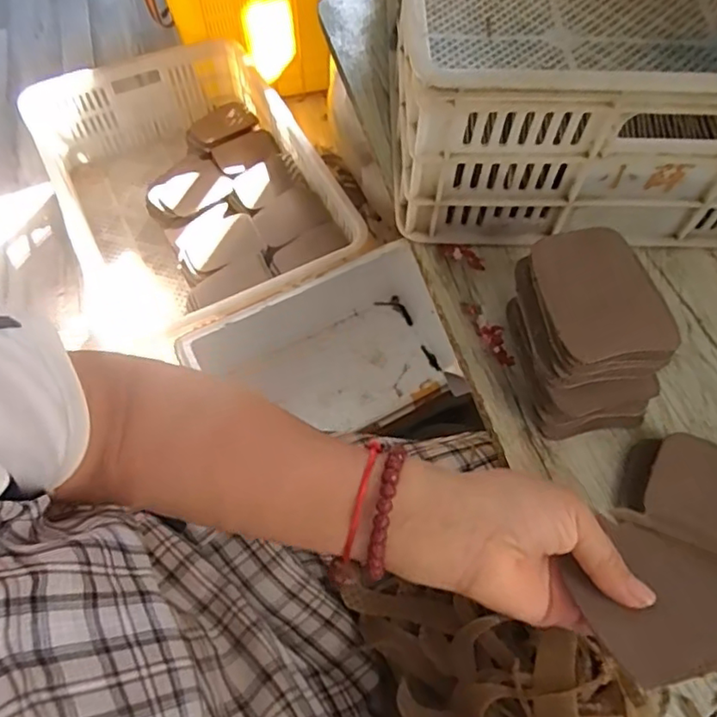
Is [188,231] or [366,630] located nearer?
[366,630]

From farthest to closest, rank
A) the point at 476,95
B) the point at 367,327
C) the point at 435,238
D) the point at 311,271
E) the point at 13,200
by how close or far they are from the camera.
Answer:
the point at 13,200, the point at 367,327, the point at 311,271, the point at 435,238, the point at 476,95

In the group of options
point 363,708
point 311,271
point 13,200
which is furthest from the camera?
point 13,200

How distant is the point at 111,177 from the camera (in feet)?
4.377

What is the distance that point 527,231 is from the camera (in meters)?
0.540

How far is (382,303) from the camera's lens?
1.114 meters

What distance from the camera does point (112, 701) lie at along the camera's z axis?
8.39 inches

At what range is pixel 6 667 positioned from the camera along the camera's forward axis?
0.184 meters

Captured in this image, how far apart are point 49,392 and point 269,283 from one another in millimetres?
688

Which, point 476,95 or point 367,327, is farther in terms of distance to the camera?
point 367,327

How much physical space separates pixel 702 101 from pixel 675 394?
0.229 metres

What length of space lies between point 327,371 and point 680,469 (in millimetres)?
687

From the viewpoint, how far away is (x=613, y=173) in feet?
1.578

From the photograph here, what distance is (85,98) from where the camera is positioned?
1285 millimetres

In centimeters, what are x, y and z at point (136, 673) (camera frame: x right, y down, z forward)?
(-7.9, 11.2, 23.0)

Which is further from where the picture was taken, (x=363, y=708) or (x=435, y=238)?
(x=435, y=238)

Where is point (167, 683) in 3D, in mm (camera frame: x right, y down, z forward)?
(-72, 122, 243)

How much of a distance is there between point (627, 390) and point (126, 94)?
4.287 ft

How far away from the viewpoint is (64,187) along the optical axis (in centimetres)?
120.1

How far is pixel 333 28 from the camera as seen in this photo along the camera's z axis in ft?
2.374

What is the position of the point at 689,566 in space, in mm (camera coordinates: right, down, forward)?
(181, 111, 330)

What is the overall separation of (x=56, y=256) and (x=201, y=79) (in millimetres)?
514

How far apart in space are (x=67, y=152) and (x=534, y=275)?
3.998 feet
